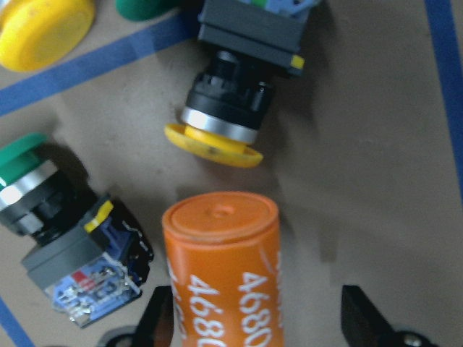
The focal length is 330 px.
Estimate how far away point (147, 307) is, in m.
0.129
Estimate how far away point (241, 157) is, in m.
0.119
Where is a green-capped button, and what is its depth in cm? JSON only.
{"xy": [18, 159], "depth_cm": 12.2}
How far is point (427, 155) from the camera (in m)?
0.151
